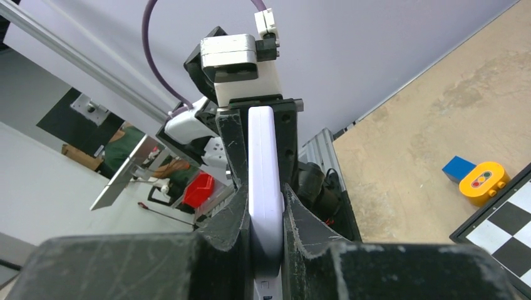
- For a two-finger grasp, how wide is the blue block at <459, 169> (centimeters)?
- It measures about 3.7 cm.
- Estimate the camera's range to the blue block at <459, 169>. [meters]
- Roughly 0.422 m.
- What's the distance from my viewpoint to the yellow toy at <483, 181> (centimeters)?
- Close to 38.4 cm.
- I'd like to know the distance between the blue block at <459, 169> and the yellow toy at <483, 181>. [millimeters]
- About 42 mm, straight-line.
